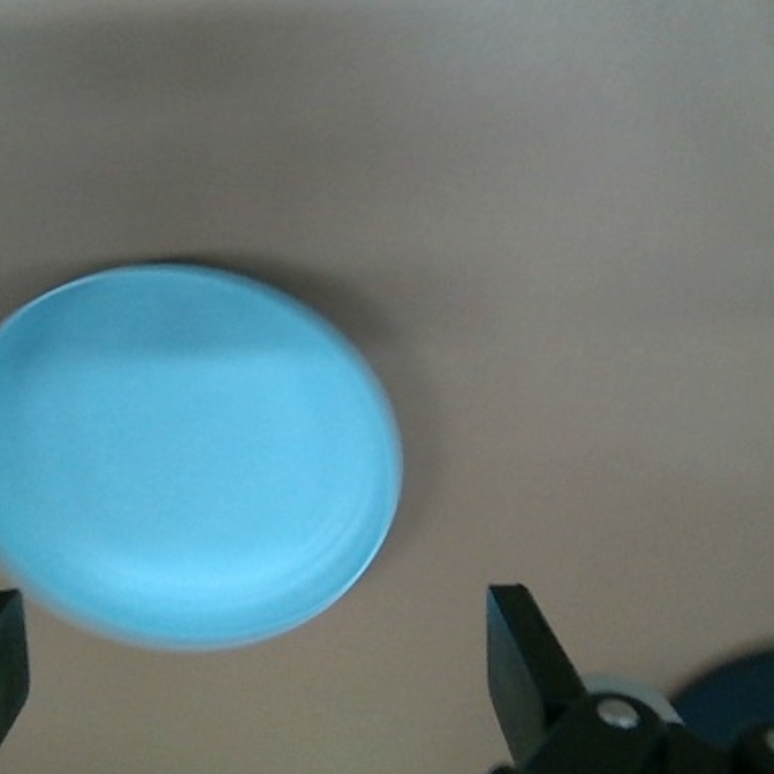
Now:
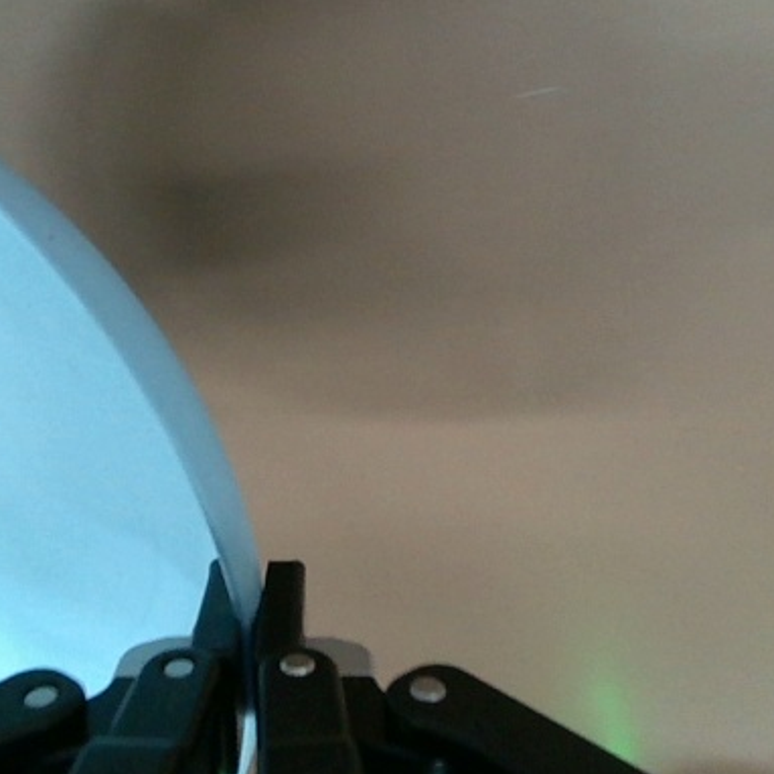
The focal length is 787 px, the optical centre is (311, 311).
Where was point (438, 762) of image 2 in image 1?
on the gripper
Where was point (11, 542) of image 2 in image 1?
out of view
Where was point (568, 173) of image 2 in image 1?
out of view
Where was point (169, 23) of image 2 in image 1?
out of view
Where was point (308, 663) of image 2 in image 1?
on the gripper
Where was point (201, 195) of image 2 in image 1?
out of view
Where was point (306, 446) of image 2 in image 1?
out of view
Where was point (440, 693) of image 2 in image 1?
on the gripper
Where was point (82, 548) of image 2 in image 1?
out of view
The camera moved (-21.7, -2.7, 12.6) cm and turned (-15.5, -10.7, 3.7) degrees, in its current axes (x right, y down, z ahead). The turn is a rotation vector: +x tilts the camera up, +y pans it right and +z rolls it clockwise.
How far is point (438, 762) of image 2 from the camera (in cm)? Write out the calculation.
Same point in image 1: it moves with the camera, so can't triangulate
Depth by eye ~ 10.1 cm
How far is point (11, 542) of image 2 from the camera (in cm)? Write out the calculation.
Same point in image 1: out of view, so can't triangulate
Depth by eye ~ 20.8 cm
